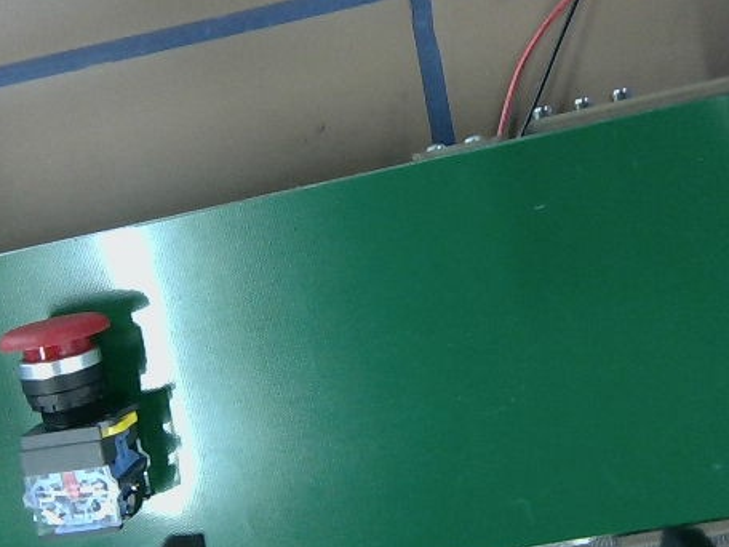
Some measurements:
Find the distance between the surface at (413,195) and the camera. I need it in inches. Approximately 10.8 inches.
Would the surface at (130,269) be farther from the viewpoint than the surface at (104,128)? No.
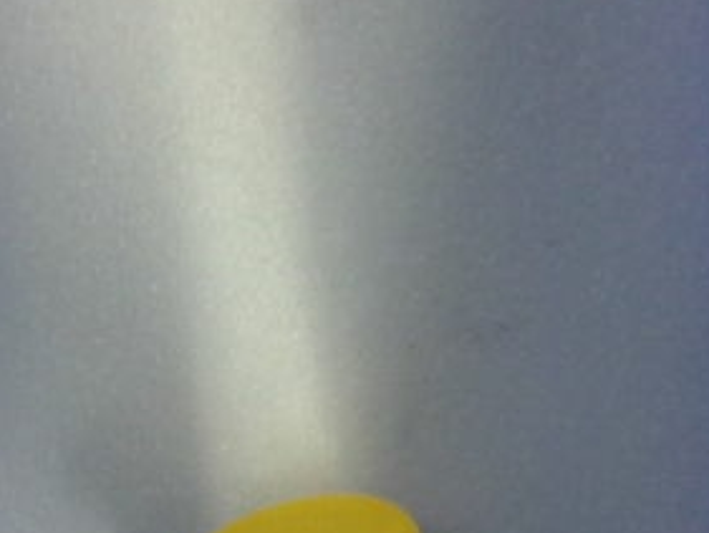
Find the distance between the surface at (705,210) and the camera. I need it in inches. Approximately 8.2 inches.
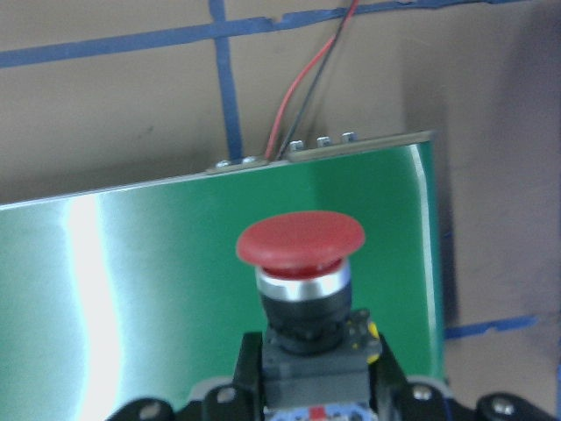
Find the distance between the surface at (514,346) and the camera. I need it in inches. Approximately 12.8 inches.
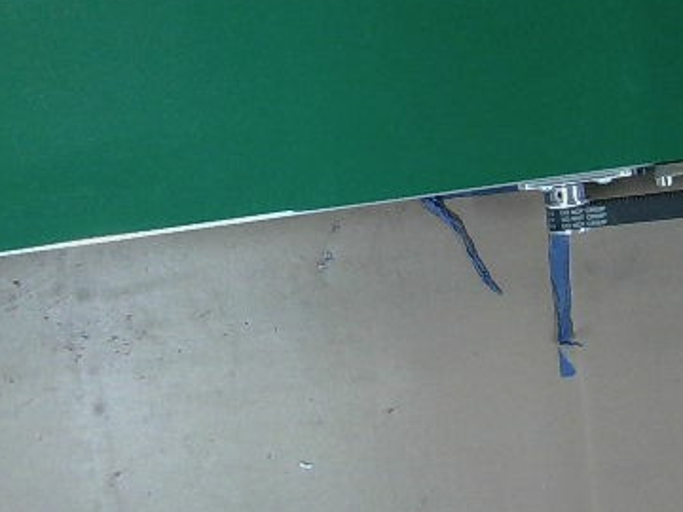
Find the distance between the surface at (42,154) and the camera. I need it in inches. Approximately 15.1 inches.
